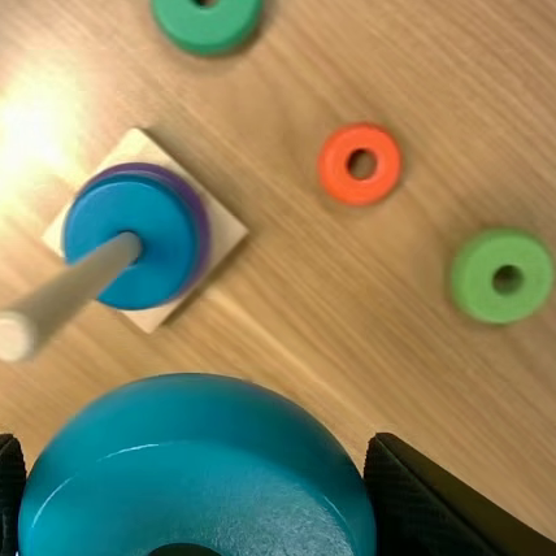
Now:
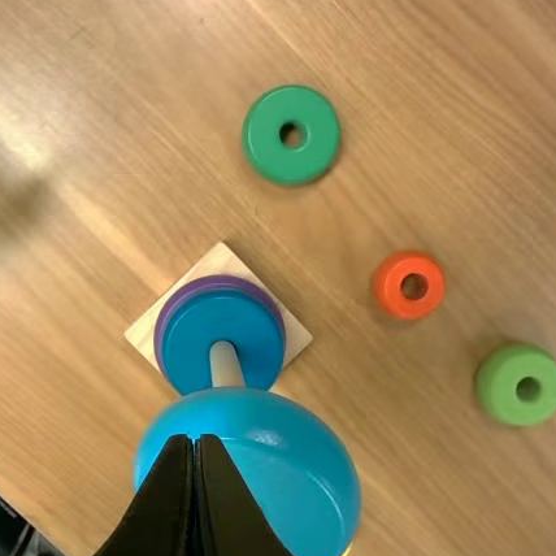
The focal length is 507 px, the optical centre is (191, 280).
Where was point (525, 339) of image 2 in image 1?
[506, 221]
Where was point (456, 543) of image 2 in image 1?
[431, 455]
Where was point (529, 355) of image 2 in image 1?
[507, 239]
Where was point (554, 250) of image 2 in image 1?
[543, 110]
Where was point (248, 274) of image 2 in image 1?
[168, 162]
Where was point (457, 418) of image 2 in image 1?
[428, 318]
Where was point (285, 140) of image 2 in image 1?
[202, 1]
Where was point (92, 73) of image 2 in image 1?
out of view
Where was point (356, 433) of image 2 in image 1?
[311, 338]
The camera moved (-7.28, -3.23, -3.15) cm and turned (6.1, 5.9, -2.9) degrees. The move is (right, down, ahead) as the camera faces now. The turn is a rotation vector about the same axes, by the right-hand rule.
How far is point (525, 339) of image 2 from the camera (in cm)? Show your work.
Match in image 1: (506, 221)
Lens distortion: small
With the camera's turn undone = (506, 221) rotated by (-6.1, -5.9, 2.9) degrees = (438, 291)
Disparity in x = 438 - 525 = -87 px
Pixels from centre = 438 - 191 = 247 px
Depth = (focal length * move right - pixels from centre * move ahead) / disparity = (507 * (-7.28) - 247 * (-3.15)) / (-87) = (-3690.96 - (-778.05)) / (-87) = -2912.91 / (-87) = 33.5 cm
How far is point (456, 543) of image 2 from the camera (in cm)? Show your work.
Match in image 1: (431, 455)
Lens distortion: small
With the camera's turn undone = (431, 455) rotated by (-6.1, -5.9, 2.9) degrees = (368, 520)
Disparity in x = 368 - 456 = -88 px
Pixels from centre = 368 - 191 = 177 px
Depth = (focal length * move right - pixels from centre * move ahead) / disparity = (507 * (-7.28) - 177 * (-3.15)) / (-88) = (-3690.96 - (-557.55)) / (-88) = -3133.41 / (-88) = 35.6 cm
